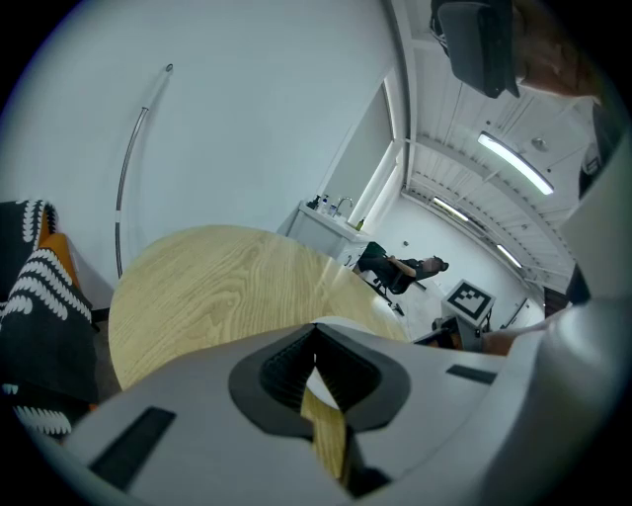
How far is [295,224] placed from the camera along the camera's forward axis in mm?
984

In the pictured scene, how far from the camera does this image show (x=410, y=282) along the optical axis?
129.4 centimetres

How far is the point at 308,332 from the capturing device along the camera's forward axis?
0.09 meters

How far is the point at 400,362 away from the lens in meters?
0.05

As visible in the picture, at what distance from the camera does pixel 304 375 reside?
85 millimetres

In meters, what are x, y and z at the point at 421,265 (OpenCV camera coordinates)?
(1.104, 0.148, 1.313)

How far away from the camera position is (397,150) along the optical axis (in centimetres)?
153.8

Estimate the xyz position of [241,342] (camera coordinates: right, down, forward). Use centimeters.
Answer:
(-4.2, 5.5, 7.6)

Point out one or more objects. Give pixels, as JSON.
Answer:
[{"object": "counter", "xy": [217, 288]}]

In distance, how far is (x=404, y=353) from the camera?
0.200 feet

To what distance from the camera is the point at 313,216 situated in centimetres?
91.3

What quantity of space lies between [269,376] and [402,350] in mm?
69

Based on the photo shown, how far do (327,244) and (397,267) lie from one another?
0.86 m

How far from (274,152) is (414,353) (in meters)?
0.76
